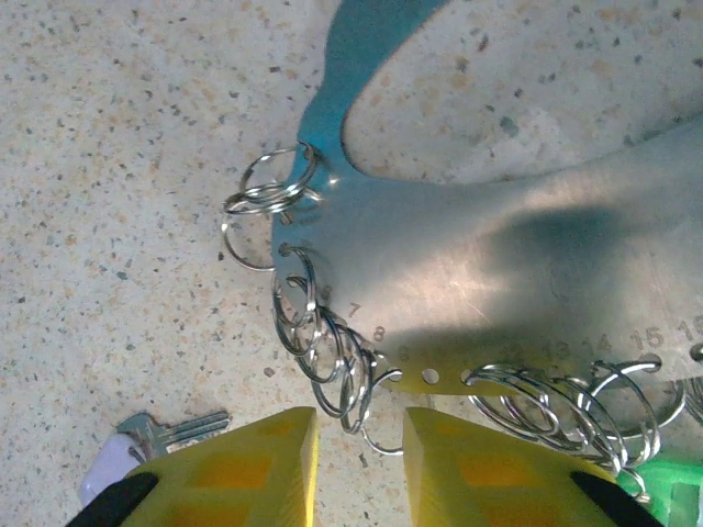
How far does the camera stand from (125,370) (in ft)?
0.518

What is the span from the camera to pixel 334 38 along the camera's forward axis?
11.7 cm

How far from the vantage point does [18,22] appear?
0.517ft

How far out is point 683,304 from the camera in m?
0.095

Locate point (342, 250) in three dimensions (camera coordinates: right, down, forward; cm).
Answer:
(-0.3, -0.5, 12.2)

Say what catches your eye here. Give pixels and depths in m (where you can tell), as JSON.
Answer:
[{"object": "small split rings", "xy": [335, 369]}, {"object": "metal plate", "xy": [462, 276], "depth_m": 0.111}, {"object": "silvery key", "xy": [180, 428], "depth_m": 0.151}, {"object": "lilac tag", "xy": [105, 480]}]

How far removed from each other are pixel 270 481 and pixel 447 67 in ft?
0.326

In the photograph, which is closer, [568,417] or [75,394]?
[568,417]

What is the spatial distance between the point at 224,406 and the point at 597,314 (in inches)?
4.54

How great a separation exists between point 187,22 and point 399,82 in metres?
0.072

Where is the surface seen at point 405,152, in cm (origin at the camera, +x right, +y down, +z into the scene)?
(1.4, -3.0, 11.3)

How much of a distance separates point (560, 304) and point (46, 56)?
190 mm

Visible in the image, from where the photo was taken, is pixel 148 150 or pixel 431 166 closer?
pixel 431 166

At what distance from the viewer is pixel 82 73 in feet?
0.491

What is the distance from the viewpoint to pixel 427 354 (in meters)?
0.116

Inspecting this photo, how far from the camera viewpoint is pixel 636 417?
10.1 cm

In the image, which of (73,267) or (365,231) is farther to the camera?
(73,267)

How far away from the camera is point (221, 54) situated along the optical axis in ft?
0.424
